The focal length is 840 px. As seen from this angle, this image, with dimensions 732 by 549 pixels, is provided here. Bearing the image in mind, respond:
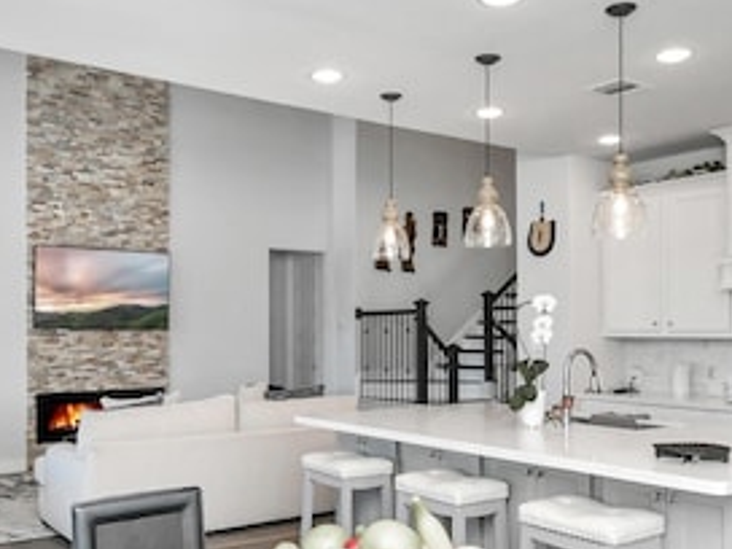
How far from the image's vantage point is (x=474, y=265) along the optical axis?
1097 centimetres

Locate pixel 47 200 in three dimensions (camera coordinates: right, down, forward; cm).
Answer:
(-303, -69, 796)

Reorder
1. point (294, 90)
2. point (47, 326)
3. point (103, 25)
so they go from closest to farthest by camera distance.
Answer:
point (103, 25)
point (294, 90)
point (47, 326)

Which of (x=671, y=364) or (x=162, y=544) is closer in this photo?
(x=162, y=544)

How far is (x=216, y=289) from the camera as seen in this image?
896cm

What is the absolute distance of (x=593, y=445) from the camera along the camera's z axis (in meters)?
3.23

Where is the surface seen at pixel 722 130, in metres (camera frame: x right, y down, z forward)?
(2.33, -0.93, 5.58)

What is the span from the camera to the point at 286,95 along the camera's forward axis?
191 inches

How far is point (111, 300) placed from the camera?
26.8ft

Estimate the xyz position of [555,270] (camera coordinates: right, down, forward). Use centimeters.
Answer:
(145, -2, 644)

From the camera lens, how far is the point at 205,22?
3.69 meters

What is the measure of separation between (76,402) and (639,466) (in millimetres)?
6331

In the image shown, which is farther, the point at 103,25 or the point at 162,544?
the point at 103,25

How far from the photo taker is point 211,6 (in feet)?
11.5

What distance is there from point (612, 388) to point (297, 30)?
397 centimetres

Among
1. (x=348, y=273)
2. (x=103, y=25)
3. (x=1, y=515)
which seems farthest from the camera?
(x=348, y=273)

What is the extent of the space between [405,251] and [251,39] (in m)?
1.50

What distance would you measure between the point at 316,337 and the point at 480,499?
6.53m

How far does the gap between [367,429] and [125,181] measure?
5.44 metres

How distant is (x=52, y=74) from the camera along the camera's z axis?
8.05m

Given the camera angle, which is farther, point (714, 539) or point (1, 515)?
point (1, 515)

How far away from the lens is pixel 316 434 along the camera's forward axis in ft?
18.5

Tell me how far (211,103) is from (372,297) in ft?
9.40
